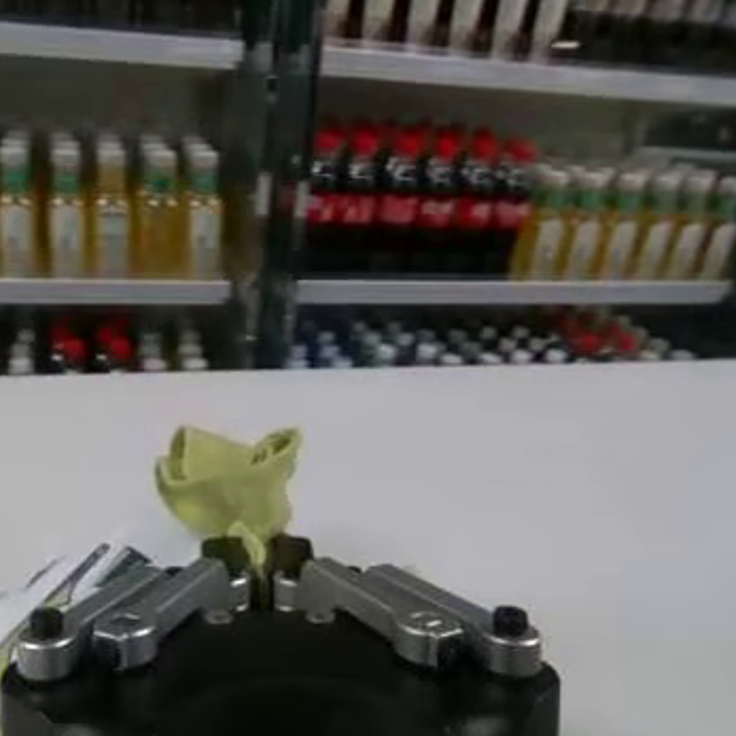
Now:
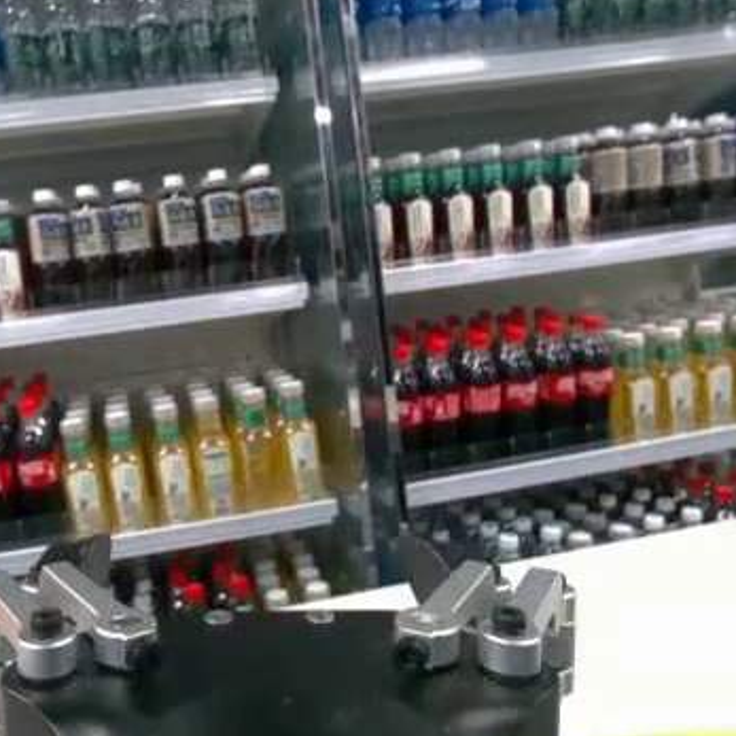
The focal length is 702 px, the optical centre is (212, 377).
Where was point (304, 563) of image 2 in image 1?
[188, 339]
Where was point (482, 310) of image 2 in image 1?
[423, 118]
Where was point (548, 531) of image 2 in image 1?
[425, 349]
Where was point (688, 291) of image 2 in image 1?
[627, 143]
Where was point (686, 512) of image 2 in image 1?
[550, 353]
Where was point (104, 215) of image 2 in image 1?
out of view
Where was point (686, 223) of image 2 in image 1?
[649, 66]
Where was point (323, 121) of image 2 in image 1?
out of view
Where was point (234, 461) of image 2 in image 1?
[132, 224]
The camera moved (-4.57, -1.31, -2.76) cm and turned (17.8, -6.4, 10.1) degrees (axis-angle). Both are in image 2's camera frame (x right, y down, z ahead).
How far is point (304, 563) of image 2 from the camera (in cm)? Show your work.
Same point in image 1: (188, 339)
Lens distortion: small
Corrected for the turn = (188, 339) rotated by (-17.8, 6.4, -10.1) degrees = (281, 558)
Disparity in x = 281 - 304 = -23 px
Pixels from centre = 281 - 212 = 69 px
Depth = (focal length · move right - pixels from centre · move ahead) / disparity = (702 · (-4.57) - 69 · (-2.76)) / (-23) = (-3208.14 - (-190.44)) / (-23) = -3017.7 / (-23) = 131.2 cm
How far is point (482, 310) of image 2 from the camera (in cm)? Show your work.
Same point in image 1: (423, 118)
Lens distortion: small
Corrected for the turn = (423, 118) rotated by (-17.8, 6.4, -10.1) degrees = (465, 303)
Disparity in x = 465 - 482 = -17 px
Pixels from centre = 465 - 212 = 253 px
Depth = (focal length · move right - pixels from centre · move ahead) / disparity = (702 · (-4.57) - 253 · (-2.76)) / (-17) = (-3208.14 - (-698.28)) / (-17) = -2509.86 / (-17) = 147.6 cm
